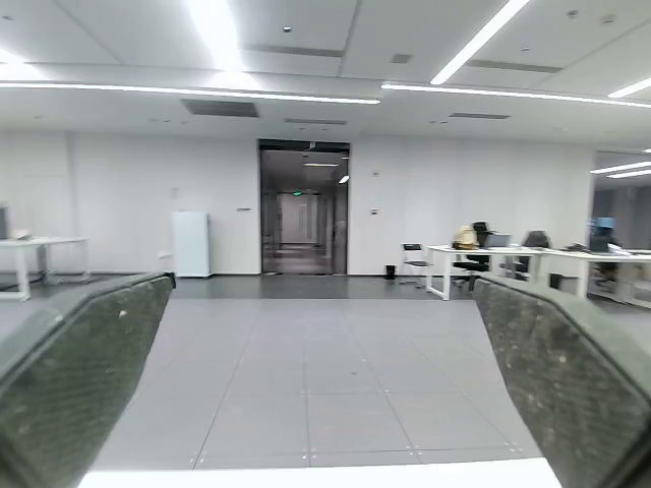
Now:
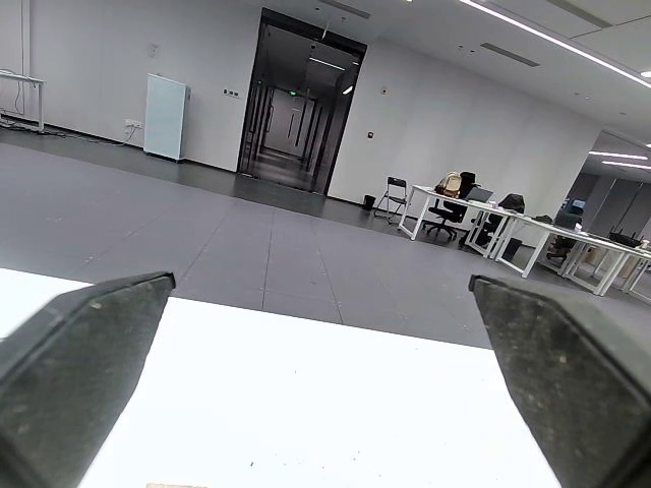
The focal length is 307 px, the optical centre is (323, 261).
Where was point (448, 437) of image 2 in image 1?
out of view
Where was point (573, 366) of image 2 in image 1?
on the gripper
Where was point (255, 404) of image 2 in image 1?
out of view
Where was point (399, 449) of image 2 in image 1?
out of view
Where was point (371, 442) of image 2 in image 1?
out of view
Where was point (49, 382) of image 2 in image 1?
on the gripper
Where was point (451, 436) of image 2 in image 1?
out of view
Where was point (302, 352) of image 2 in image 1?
out of view
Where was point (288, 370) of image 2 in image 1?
out of view
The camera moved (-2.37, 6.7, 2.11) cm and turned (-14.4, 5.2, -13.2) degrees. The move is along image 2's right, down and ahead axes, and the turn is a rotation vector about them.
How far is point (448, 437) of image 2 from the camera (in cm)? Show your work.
In image 1: out of view, so can't triangulate
Depth: about 29.7 cm
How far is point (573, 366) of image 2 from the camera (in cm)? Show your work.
In image 1: it moves with the camera, so can't triangulate
Depth: about 5.8 cm
